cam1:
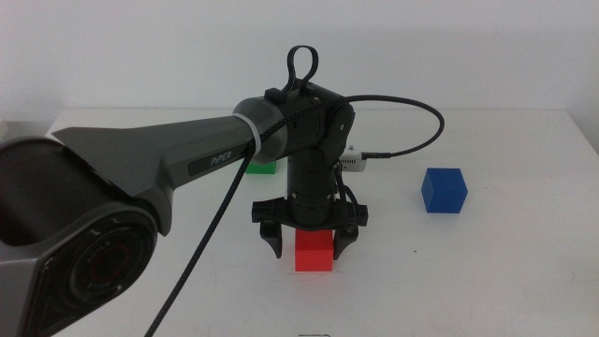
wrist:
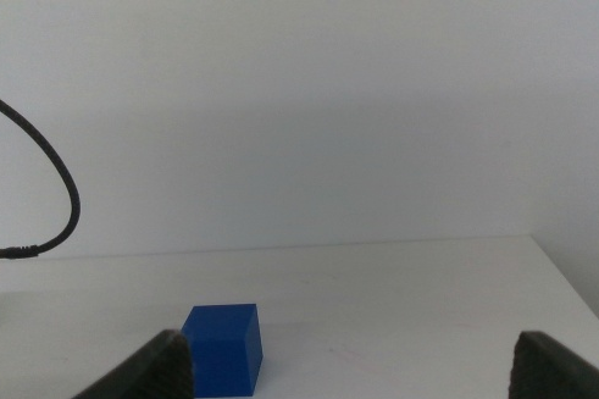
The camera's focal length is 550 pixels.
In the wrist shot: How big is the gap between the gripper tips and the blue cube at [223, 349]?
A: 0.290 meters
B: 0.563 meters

A

